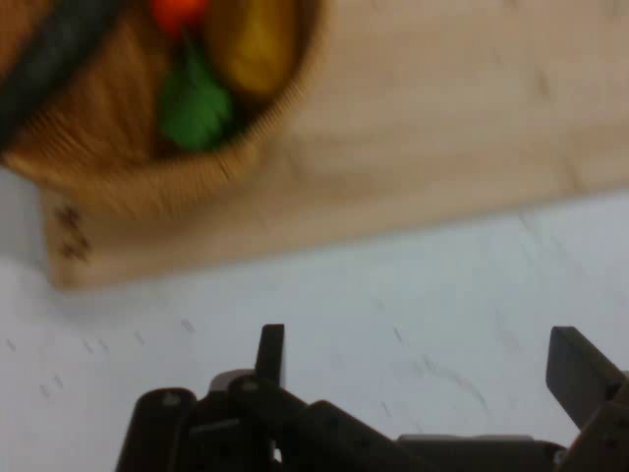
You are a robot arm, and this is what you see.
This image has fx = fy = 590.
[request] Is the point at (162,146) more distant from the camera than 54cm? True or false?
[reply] False.
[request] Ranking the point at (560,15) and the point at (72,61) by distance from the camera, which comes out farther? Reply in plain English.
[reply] Seen from the camera, of the point at (560,15) and the point at (72,61) the further one is the point at (560,15).
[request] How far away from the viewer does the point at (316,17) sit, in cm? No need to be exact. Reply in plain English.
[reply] The point at (316,17) is at a depth of 36cm.
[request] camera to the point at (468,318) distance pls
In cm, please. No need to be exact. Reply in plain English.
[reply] The z-distance from the camera to the point at (468,318) is 41cm.
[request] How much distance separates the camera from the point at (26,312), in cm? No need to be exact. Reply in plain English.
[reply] The camera is separated from the point at (26,312) by 40cm.
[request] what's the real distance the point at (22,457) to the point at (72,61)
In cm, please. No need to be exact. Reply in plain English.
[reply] Taking depth into account, the point at (22,457) and the point at (72,61) are 25cm apart.
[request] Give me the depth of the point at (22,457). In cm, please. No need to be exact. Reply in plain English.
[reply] The distance from the camera to the point at (22,457) is 39cm.
